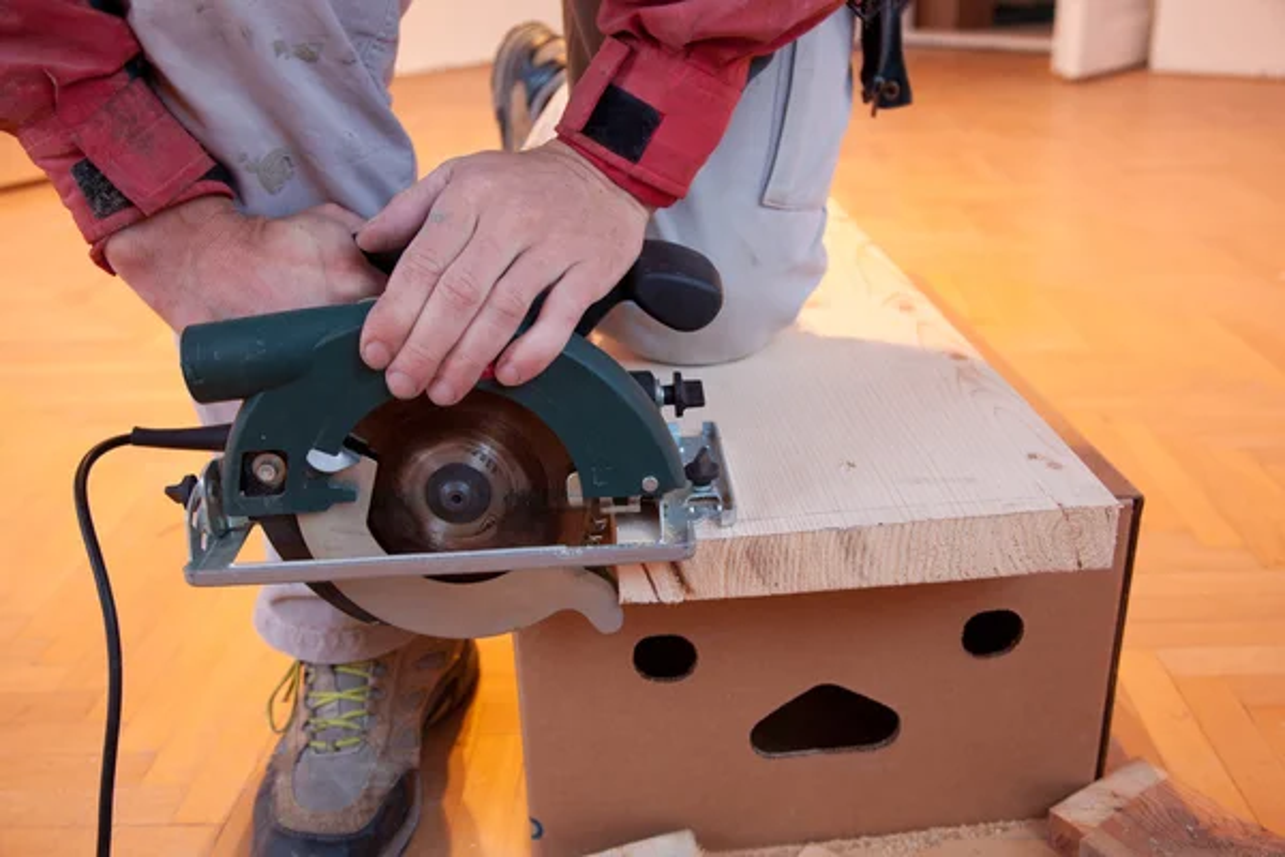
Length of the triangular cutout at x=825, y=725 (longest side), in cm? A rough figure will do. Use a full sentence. The maximum extent of the triangular cutout at x=825, y=725 is roughly 10cm.
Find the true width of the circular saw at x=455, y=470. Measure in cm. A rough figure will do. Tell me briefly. In reality, the circular saw at x=455, y=470 is 20cm wide.
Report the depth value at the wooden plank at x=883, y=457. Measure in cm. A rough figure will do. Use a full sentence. The z-distance from the camera to the wooden plank at x=883, y=457 is 109cm.
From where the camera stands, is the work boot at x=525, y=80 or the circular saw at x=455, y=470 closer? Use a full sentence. From the camera's viewpoint, the closer of the work boot at x=525, y=80 and the circular saw at x=455, y=470 is the circular saw.
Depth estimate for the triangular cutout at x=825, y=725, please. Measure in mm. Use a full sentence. The distance between the lens and the triangular cutout at x=825, y=725 is 1215mm.
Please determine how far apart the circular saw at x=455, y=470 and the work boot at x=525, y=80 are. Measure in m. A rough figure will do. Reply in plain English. Straight-line distance, the circular saw at x=455, y=470 to the work boot at x=525, y=80: 1.01m.
